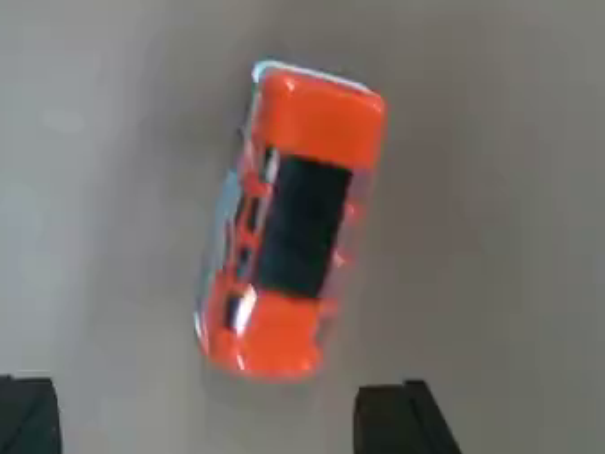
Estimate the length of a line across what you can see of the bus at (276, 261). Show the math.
Physical size ≈ 11.6 cm
Edges: (246, 376), (326, 74)
Size in pixels = sqrt((326 - 246)^2 + (376 - 74)^2) = 312 px
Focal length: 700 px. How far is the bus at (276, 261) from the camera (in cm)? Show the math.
Depth = focal length * physical size / size in pixels = 700 * 11.6 / 312 = 26.0 cm
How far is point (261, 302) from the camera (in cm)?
25.4
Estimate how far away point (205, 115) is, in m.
0.295
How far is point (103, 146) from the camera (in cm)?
29.2
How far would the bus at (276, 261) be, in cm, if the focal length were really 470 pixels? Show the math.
Depth = focal length * physical size / size in pixels = 470 * 11.6 / 312 = 17.5 cm
